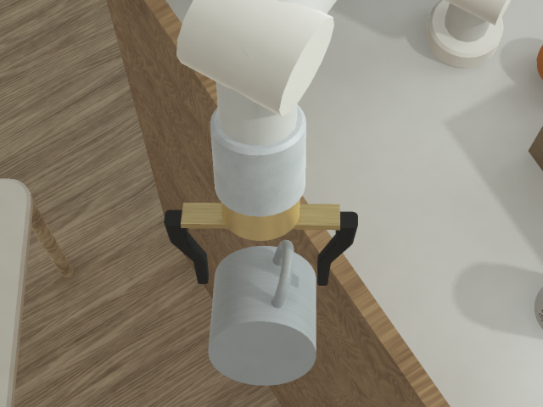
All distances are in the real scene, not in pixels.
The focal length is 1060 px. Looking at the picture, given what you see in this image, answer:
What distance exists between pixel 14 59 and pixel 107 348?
71.5cm

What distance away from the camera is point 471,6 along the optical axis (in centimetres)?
125.8

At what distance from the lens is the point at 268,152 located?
2.421 ft

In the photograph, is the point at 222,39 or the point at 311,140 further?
the point at 311,140

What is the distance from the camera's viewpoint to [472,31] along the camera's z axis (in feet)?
4.350

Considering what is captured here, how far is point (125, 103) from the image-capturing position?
2387 mm

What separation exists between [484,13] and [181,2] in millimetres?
404

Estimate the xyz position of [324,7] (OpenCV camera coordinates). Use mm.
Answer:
(35, -130, 701)

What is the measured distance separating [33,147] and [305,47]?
69.53 inches

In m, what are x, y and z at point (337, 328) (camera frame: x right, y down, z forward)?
(0.075, 0.143, 1.212)

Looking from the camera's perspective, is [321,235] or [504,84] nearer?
[321,235]

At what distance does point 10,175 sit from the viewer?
7.628ft

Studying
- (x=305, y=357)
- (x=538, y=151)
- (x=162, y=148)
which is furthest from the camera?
(x=162, y=148)

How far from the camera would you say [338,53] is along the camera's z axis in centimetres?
138.3

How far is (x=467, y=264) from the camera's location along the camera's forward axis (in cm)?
128.3

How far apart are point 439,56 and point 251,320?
2.065 feet

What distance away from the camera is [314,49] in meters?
0.695
